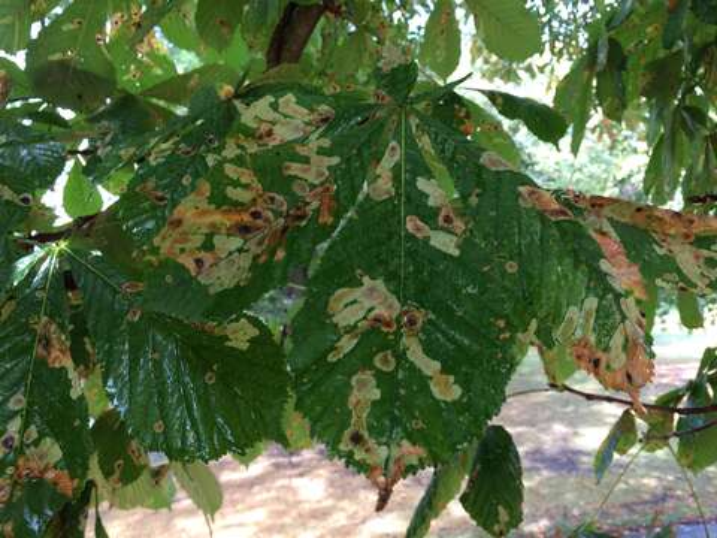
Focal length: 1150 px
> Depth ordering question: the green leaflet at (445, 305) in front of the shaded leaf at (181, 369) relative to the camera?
Yep
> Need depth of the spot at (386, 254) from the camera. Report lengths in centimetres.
Approx. 49.3 cm
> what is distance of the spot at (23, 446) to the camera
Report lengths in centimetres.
Approx. 57.8 cm
